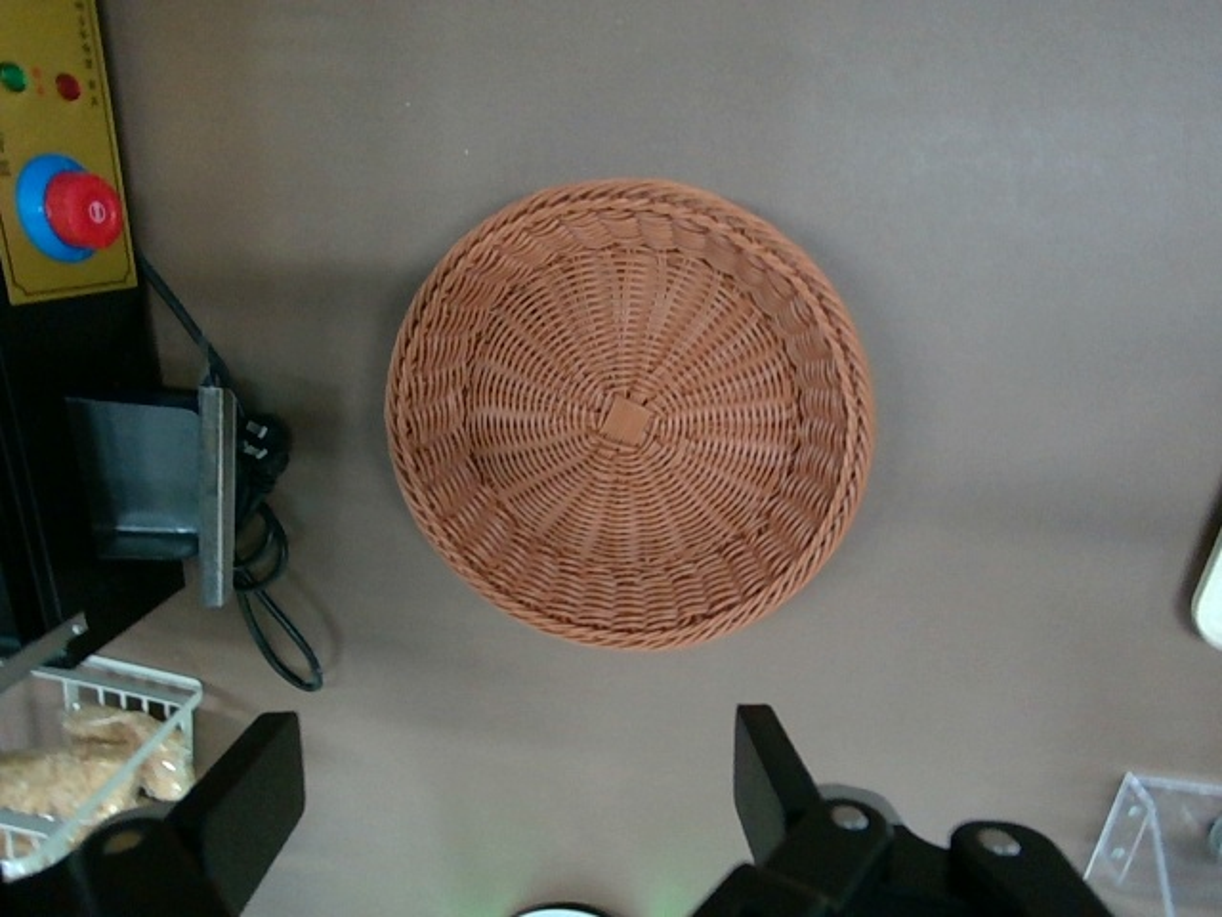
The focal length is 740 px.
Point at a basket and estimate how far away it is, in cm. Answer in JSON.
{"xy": [631, 409], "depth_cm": 47.8}
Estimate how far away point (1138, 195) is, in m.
0.420
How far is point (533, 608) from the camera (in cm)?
49.9
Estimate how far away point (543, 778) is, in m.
0.616
